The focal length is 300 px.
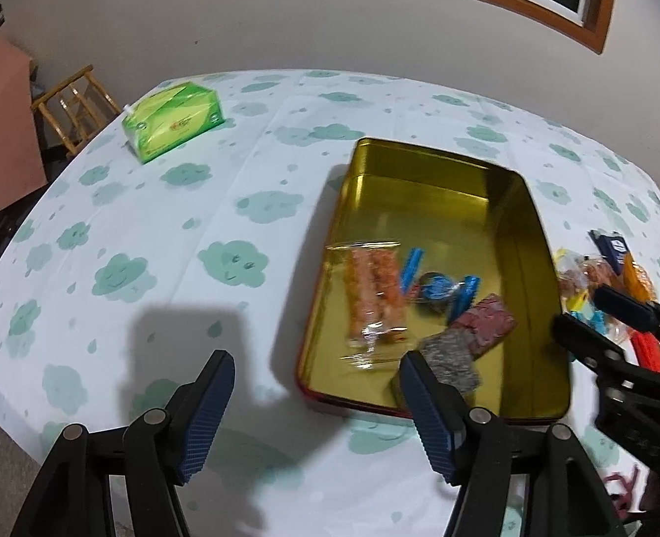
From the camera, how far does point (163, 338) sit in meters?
0.207

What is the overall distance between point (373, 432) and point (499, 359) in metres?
0.110

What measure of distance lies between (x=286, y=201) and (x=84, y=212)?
0.898ft

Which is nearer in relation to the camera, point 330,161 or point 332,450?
point 332,450

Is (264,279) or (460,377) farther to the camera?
(264,279)

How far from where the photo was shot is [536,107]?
93.7 centimetres

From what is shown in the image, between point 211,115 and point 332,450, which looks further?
point 211,115

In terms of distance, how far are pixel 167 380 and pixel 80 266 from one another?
18.2 centimetres

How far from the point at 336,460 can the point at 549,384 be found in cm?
15.2

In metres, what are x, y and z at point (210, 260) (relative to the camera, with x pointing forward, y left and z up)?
(0.250, 0.104, 0.008)

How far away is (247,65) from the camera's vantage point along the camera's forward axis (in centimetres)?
105.0

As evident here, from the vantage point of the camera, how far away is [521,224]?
249 millimetres

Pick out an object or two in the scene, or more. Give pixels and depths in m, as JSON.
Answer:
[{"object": "blue-wrapped sweet", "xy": [437, 285], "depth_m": 0.212}, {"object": "green tissue pack", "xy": [173, 119], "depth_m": 0.331}, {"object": "gold tin", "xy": [442, 218], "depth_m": 0.278}, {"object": "pink patterned pack", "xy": [486, 324], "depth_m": 0.187}, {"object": "dark grey pack", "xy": [449, 354], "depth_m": 0.144}, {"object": "orange snack pack", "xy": [371, 299], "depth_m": 0.202}]

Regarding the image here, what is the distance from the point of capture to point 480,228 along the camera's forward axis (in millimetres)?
273

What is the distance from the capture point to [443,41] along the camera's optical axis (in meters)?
0.848

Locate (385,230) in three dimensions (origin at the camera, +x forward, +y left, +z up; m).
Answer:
(0.269, -0.050, 0.034)

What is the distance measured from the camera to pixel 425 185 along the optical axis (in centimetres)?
29.8

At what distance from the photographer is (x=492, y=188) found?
27.8 centimetres
